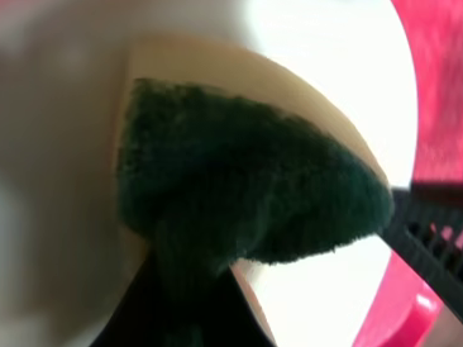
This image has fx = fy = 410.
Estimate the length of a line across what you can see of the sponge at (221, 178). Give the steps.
Actual size ~ 5.5 cm
Edges: (135, 49), (277, 261)
Size in pixels = sqrt((277 - 135)**2 + (261 - 49)**2) = 255 px
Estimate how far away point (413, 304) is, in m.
0.300
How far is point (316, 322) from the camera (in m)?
0.193
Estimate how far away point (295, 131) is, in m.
0.081
